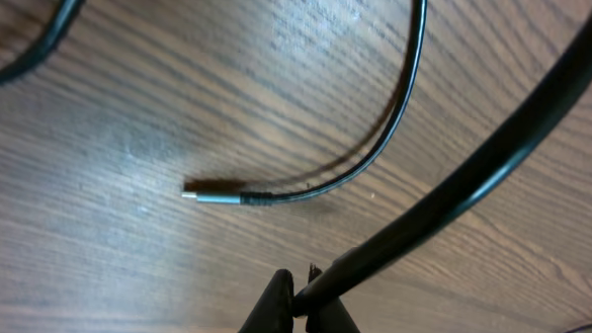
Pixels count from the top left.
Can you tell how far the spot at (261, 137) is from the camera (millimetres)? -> about 158 mm
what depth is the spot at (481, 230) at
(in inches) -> about 9.6 in
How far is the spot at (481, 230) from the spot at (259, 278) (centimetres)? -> about 16.9 cm
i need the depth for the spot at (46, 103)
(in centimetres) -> about 12.8 cm
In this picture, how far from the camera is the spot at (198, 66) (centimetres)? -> about 13.4 cm
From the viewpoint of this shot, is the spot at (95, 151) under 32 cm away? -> yes
